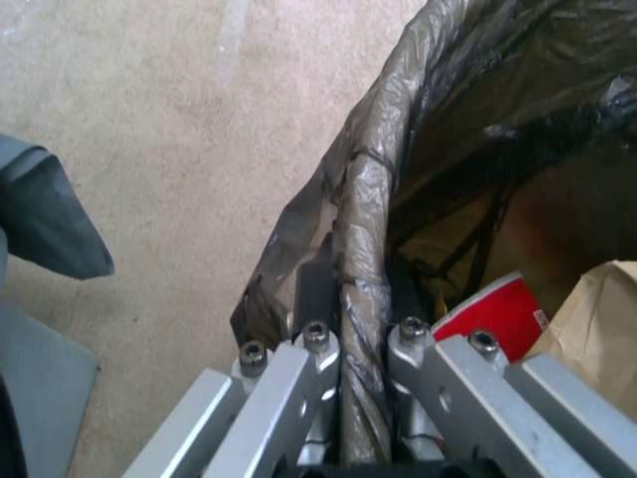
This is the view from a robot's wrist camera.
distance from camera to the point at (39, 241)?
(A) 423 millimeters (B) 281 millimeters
B
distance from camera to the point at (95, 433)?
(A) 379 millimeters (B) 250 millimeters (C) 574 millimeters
A
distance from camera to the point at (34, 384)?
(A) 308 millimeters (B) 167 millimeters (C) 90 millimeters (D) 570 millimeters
A
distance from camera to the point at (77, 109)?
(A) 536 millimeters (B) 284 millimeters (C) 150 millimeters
A
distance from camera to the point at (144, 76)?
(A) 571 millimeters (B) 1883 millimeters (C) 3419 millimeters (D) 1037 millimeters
A
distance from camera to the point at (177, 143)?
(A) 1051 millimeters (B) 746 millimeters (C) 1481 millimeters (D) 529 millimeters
D
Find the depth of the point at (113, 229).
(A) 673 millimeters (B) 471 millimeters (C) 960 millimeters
B
